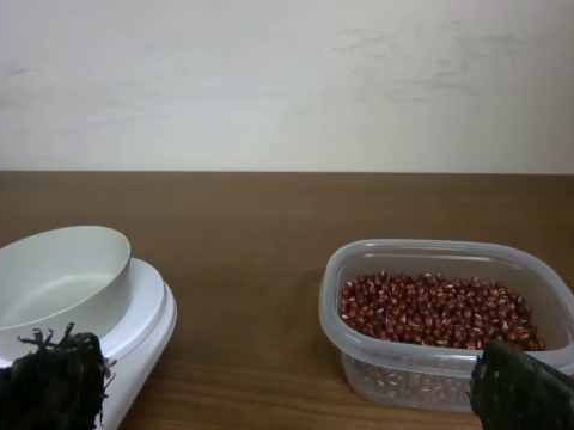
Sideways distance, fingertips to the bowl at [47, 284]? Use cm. left by 21.3 centimetres
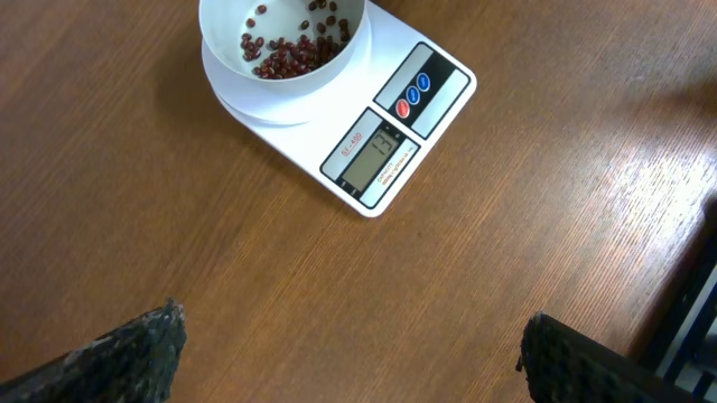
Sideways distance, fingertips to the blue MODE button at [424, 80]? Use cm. right by 5.5 centimetres
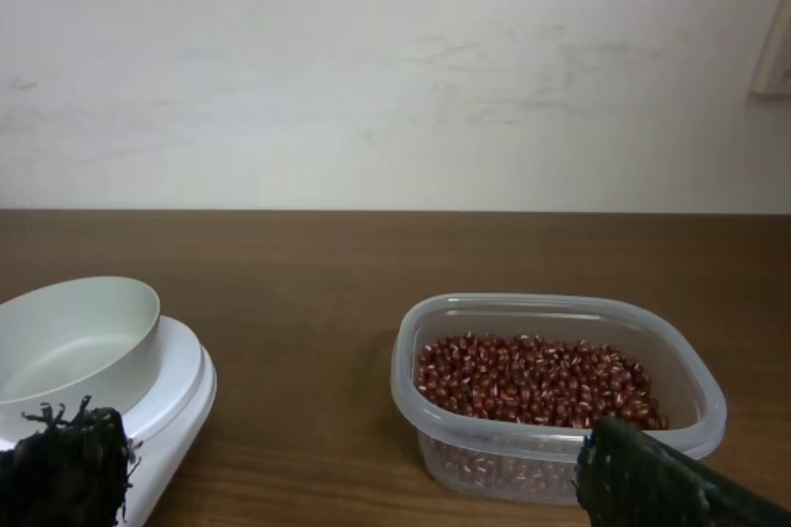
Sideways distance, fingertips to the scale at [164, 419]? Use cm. left by 11.8 centimetres
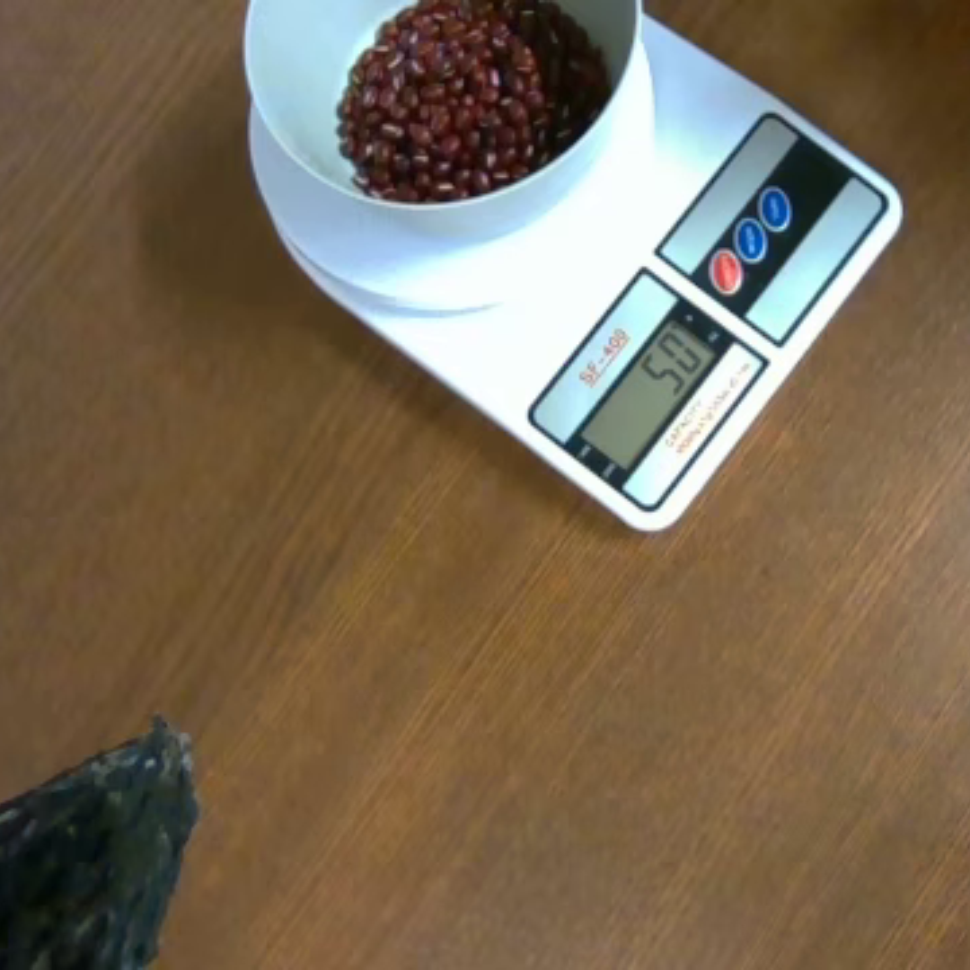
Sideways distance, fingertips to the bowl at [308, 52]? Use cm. left by 9.9 centimetres
